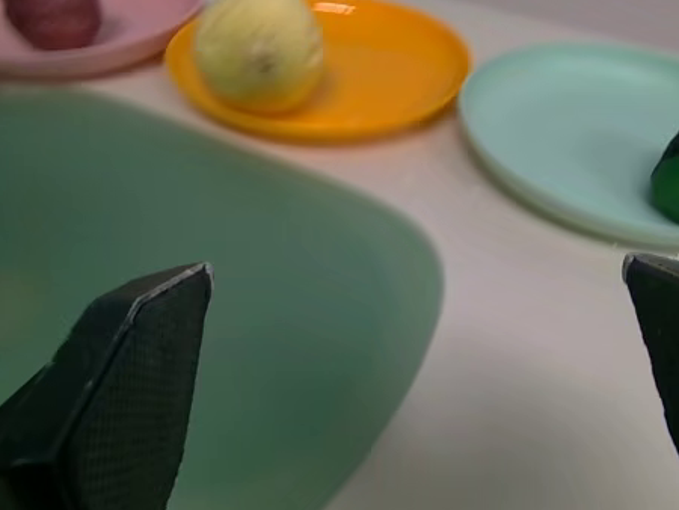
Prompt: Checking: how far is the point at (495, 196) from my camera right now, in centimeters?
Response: 31.0

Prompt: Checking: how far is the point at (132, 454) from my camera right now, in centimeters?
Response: 7.0

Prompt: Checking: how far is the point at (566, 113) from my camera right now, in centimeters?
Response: 37.0

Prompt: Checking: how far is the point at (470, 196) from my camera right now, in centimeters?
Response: 31.0

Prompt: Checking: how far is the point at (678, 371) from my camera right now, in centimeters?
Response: 8.4

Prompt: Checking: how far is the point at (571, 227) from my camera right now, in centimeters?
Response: 29.3

